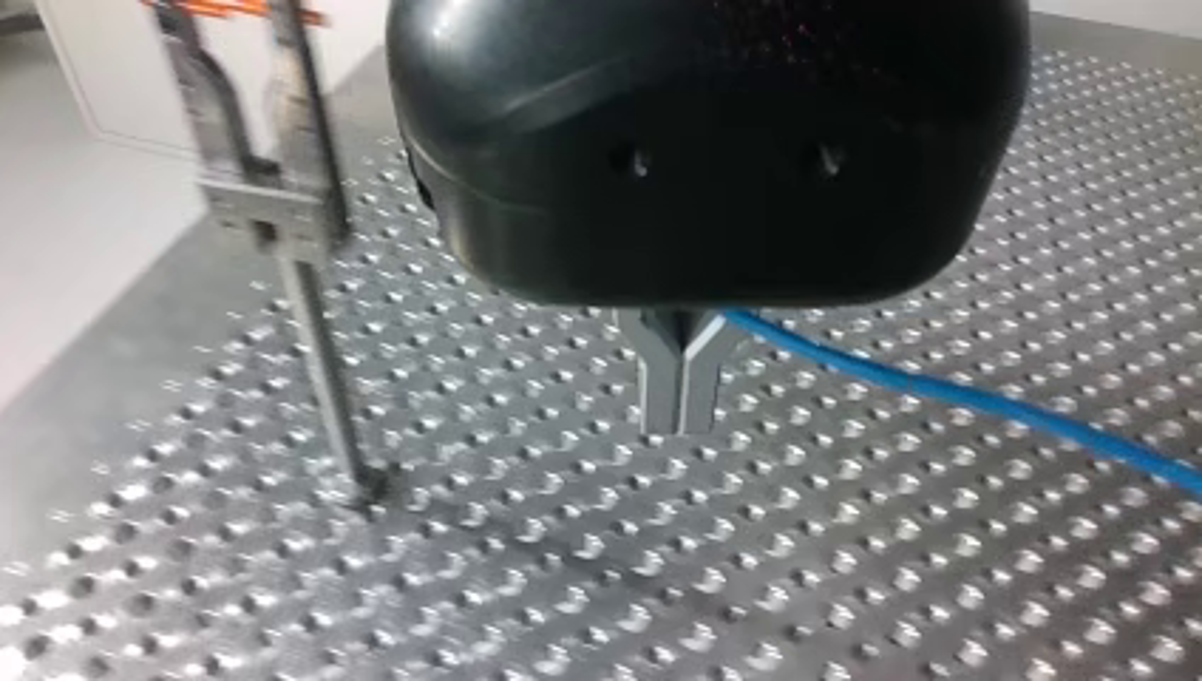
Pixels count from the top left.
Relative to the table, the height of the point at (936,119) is 8 in.
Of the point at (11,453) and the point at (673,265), the point at (673,265) is higher.
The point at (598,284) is 7 in above the table.
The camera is 10 in above the table.
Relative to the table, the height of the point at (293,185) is 5 in.
